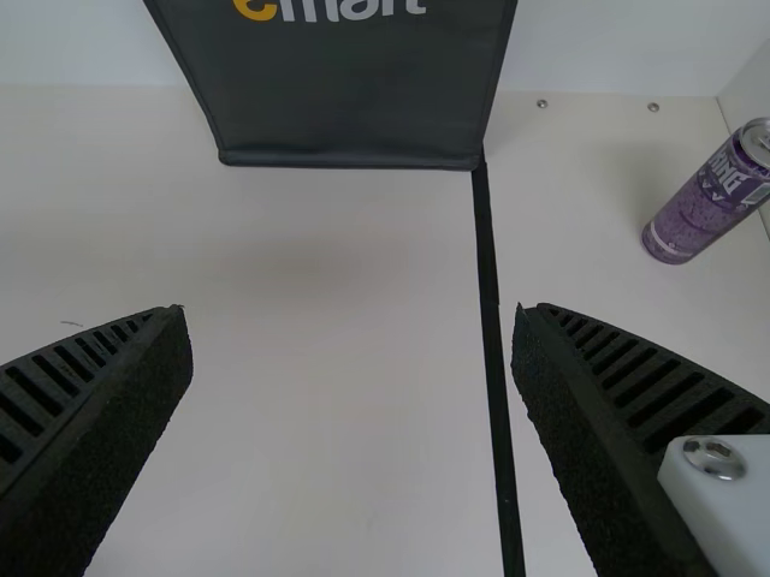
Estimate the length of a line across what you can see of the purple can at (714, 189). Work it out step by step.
Actual size ~ 5.6 cm
Edge pixels: (697, 173), (744, 218)
Size in the image = sqrt((744 - 697)**2 + (218 - 173)**2) = 65 px
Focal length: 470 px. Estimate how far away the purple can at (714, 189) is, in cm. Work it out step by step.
Distance from the camera = focal length * actual size / size in the image = 470 * 5.6 / 65 = 40.5 cm
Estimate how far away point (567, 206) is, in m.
0.524
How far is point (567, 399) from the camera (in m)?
0.084
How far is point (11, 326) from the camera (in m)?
0.453
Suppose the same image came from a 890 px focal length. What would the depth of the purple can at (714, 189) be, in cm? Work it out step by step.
Distance from the camera = focal length * actual size / size in the image = 890 * 5.6 / 65 = 76.7 cm
